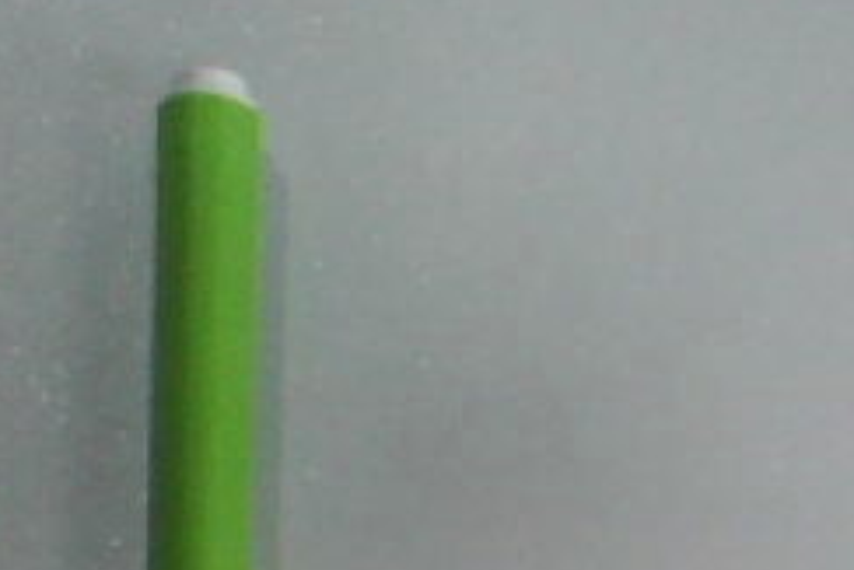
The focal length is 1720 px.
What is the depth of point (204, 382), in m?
0.261
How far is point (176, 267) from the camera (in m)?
0.261
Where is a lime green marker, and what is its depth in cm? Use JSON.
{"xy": [208, 117], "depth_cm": 26.1}
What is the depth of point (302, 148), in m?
0.275
